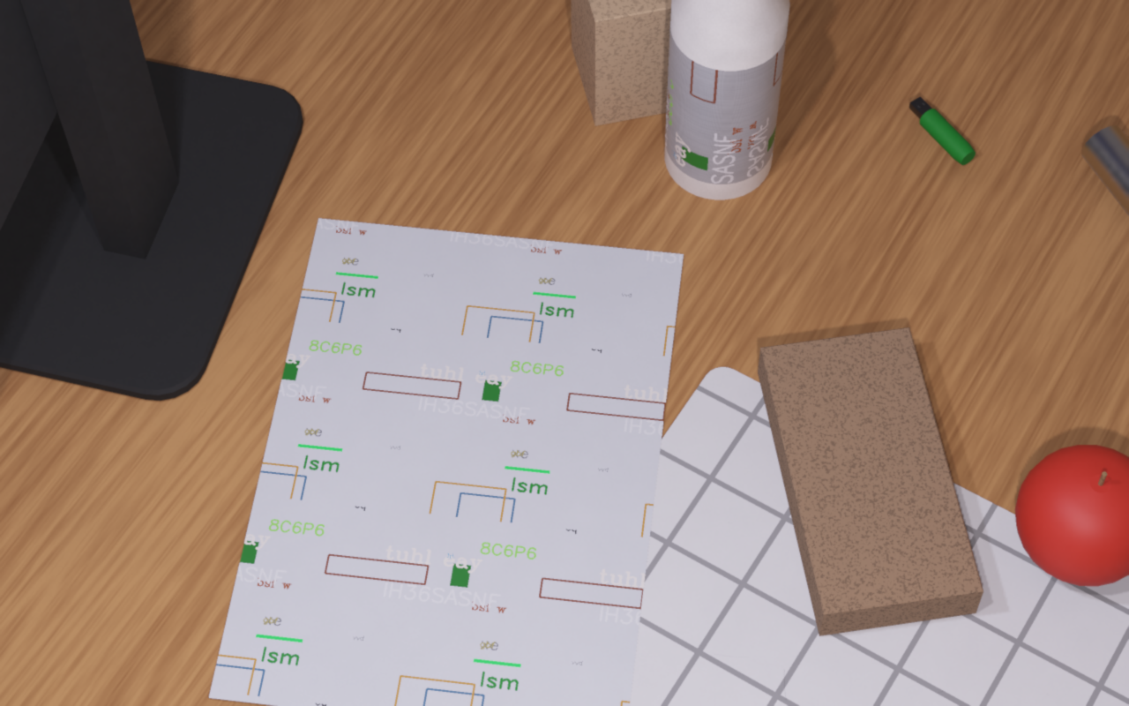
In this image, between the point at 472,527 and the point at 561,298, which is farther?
the point at 561,298

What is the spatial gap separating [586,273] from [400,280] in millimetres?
104

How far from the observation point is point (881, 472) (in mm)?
1127

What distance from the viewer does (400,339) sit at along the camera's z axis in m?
1.205

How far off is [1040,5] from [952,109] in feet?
0.331

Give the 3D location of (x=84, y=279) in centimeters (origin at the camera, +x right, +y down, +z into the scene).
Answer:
(-26.9, -4.1, 121.9)

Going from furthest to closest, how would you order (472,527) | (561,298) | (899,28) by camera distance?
1. (899,28)
2. (561,298)
3. (472,527)

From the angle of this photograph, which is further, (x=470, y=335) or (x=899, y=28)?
(x=899, y=28)

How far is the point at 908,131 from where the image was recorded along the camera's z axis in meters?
1.280

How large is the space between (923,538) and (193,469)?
38.7cm

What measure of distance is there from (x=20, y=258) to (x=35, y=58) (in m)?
0.175

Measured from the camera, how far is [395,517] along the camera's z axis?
1.146 metres

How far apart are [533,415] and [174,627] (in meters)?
0.221

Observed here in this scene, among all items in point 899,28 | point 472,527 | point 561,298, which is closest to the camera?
point 472,527

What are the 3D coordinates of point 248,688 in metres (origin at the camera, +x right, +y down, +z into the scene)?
(-0.159, 0.169, 1.096)

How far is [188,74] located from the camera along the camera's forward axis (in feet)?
4.252

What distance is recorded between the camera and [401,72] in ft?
4.290

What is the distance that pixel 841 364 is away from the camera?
1.161m

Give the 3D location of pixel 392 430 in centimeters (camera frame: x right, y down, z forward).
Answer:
(-9.2, 4.2, 117.4)

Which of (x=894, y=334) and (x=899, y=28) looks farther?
(x=899, y=28)

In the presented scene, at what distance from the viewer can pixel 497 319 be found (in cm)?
121.1

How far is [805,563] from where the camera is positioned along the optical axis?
1.118m

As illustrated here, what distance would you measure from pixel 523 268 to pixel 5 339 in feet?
0.947
